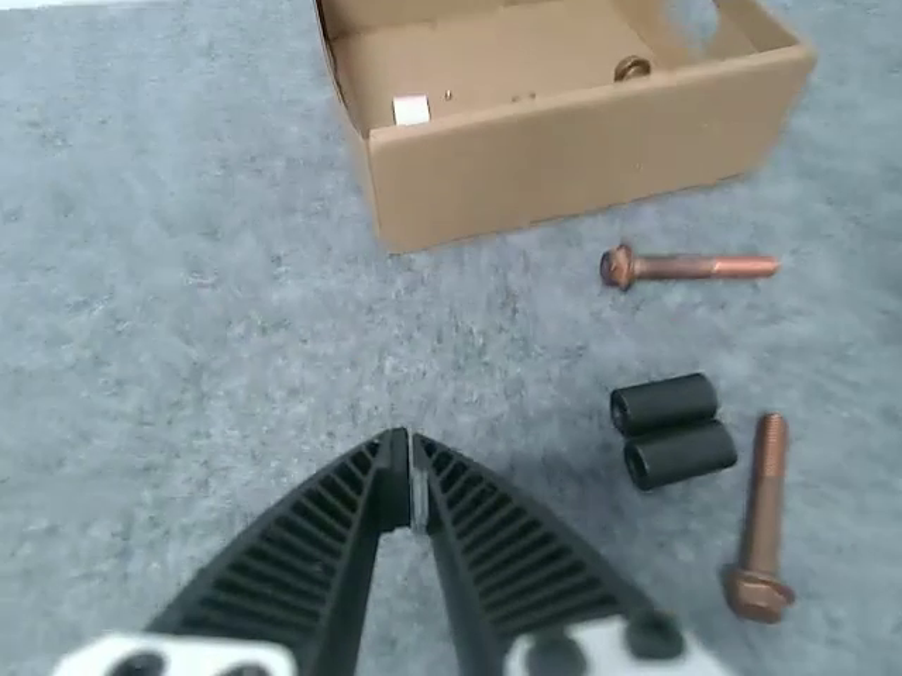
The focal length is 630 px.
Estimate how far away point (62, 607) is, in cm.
20.9
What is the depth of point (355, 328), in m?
0.268
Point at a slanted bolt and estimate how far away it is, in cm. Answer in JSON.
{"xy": [761, 514], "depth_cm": 21.3}
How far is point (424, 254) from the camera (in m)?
0.291
